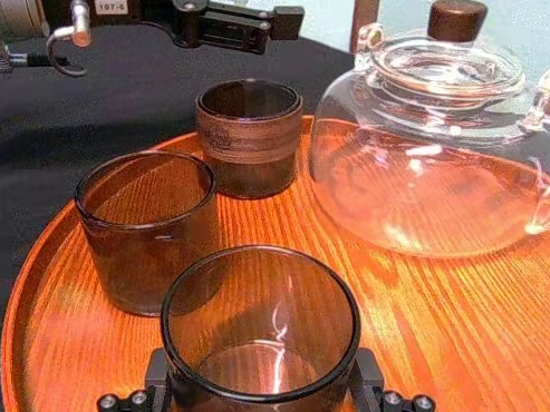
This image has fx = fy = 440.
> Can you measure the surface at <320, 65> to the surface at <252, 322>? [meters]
0.416 meters
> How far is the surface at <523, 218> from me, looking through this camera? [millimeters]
232 millimeters
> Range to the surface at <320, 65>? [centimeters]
53.5 centimeters
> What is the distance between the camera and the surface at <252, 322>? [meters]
0.187 meters
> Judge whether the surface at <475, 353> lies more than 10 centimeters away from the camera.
yes
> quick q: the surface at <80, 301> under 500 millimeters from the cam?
yes
